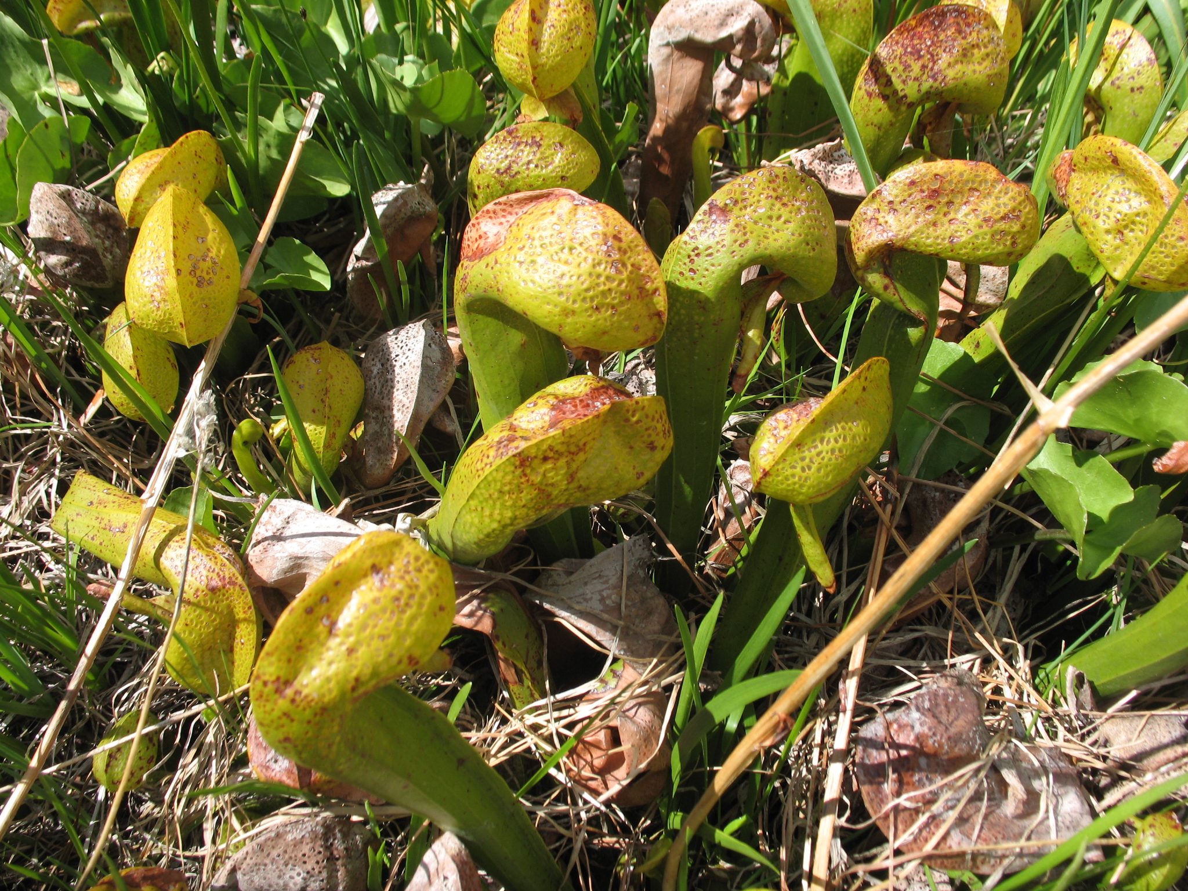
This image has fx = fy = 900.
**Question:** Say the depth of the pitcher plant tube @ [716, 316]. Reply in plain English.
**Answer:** The camera sees the pitcher plant tube @ [716, 316] at a depth of 32.2 centimeters.

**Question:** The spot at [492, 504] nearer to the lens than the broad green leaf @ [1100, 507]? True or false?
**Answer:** True

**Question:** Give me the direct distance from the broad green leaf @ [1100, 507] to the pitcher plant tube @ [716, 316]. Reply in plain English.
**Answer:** The pitcher plant tube @ [716, 316] lies at a distance from the broad green leaf @ [1100, 507] of about 17.3 centimeters.

